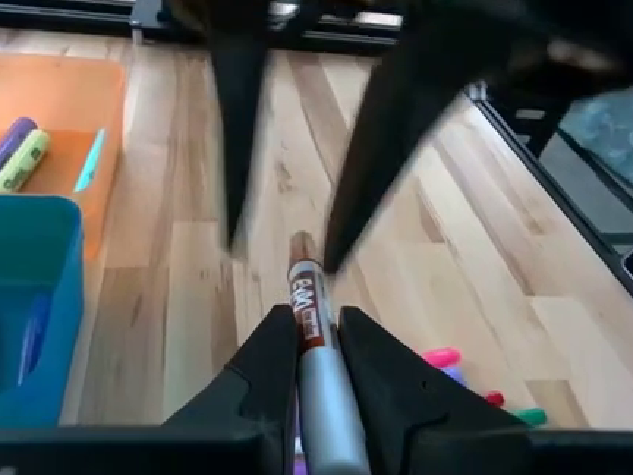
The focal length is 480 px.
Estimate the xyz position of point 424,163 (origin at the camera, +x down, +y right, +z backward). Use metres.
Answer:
(-0.074, 0.108, -0.491)

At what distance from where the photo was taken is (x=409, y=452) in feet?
0.211

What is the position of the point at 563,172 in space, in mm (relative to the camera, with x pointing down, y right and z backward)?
(-315, 1191, -2395)

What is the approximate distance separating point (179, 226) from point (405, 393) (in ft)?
1.040

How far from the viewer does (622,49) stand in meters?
0.123

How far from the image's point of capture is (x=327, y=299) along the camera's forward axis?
11.2cm

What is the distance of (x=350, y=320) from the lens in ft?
0.325

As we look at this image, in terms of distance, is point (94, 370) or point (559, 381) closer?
point (94, 370)

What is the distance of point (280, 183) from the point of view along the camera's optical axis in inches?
16.63

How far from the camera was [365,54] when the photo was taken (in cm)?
67.9

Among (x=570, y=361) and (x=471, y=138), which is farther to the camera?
(x=471, y=138)

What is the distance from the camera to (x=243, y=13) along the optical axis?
0.111 m

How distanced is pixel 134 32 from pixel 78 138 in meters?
0.240

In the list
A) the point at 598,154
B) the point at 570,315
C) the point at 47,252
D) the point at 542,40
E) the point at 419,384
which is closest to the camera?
the point at 419,384

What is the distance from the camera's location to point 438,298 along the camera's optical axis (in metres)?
0.354

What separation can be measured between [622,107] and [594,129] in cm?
16.8

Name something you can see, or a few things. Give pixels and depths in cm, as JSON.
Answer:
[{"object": "grey marker", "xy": [324, 409], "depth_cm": 7.7}]

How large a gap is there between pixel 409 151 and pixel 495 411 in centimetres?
7.6
